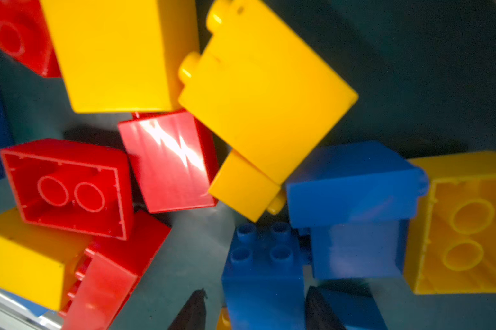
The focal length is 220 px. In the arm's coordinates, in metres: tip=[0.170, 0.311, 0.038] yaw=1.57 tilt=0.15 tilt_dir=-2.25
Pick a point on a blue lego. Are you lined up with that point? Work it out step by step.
Blue lego: pixel (263, 285)
Where the gripper would land: (247, 303)
Error right in the image ≈ 0.007 m
Error up in the image ≈ 0.016 m
Image right, in the arm's axes = (cos(yaw), sin(yaw)) = (cos(1.57), sin(1.57)) = (0.001, 1.000)
Image up, in the arm's axes = (-sin(yaw), cos(yaw)) = (-1.000, 0.001)
Move = error right × image right + error up × image up = 0.007 × (0.001, 1.000) + 0.016 × (-1.000, 0.001) = (-0.016, 0.007) m
Goal = tip + move = (0.170, 0.311) + (-0.016, 0.007) = (0.154, 0.318) m
Length of the move = √((-0.016)² + 0.007²) = 0.017 m
Lined up (within 0.02 m)? 0.017 < 0.02, so yes
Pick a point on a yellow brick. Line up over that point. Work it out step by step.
Yellow brick: pixel (263, 91)
Where the gripper would land: (247, 303)
Error right in the image ≈ 0.005 m
Error up in the image ≈ 0.081 m
Image right, in the arm's axes = (cos(yaw), sin(yaw)) = (cos(1.57), sin(1.57)) = (0.001, 1.000)
Image up, in the arm's axes = (-sin(yaw), cos(yaw)) = (-1.000, 0.001)
Move = error right × image right + error up × image up = 0.005 × (0.001, 1.000) + 0.081 × (-1.000, 0.001) = (-0.081, 0.005) m
Goal = tip + move = (0.170, 0.311) + (-0.081, 0.005) = (0.089, 0.316) m
Length of the move = √((-0.081)² + 0.005²) = 0.081 m
Already lined up (within 0.02 m)? 0.081 ≥ 0.02, so no
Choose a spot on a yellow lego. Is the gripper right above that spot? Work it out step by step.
Yellow lego: pixel (466, 231)
Where the gripper would land: (247, 303)
Error right in the image ≈ 0.080 m
Error up in the image ≈ 0.036 m
Image right, in the arm's axes = (cos(yaw), sin(yaw)) = (cos(1.57), sin(1.57)) = (0.001, 1.000)
Image up, in the arm's axes = (-sin(yaw), cos(yaw)) = (-1.000, 0.001)
Move = error right × image right + error up × image up = 0.080 × (0.001, 1.000) + 0.036 × (-1.000, 0.001) = (-0.036, 0.080) m
Goal = tip + move = (0.170, 0.311) + (-0.036, 0.080) = (0.134, 0.391) m
Length of the move = √((-0.036)² + 0.080²) = 0.088 m
Lined up (within 0.02 m)? 0.088 ≥ 0.02, so no
